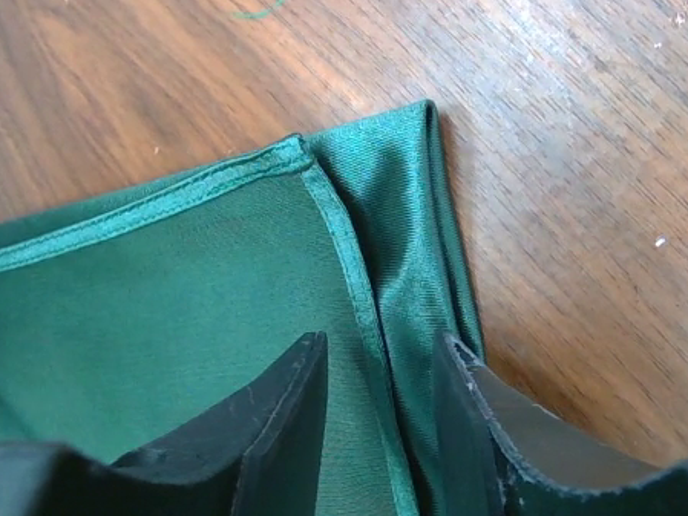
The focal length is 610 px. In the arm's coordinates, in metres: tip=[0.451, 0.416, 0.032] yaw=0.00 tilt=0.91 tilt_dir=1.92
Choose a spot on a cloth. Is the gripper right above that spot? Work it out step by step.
Cloth: pixel (89, 323)
Going straight down, the gripper lands at: (390, 340)
Gap right in the image ~ -0.114 m
Gap up in the image ~ -0.002 m
Image right, in the arm's axes = (cos(yaw), sin(yaw)) = (cos(0.00), sin(0.00)) = (1.000, 0.000)
Image up, in the arm's axes = (-sin(yaw), cos(yaw)) = (0.000, 1.000)
Move = gap right * image right + gap up * image up = -0.114 * (1.000, 0.000) + (-0.002) * (0.000, 1.000) = (-0.114, -0.002) m
Goal = tip + move = (0.451, 0.416) + (-0.114, -0.002) = (0.337, 0.414) m
Length of the move = sqrt((-0.114)**2 + (-0.002)**2) = 0.114 m
Lined up (within 0.02 m)? 0.114 >= 0.02, so no
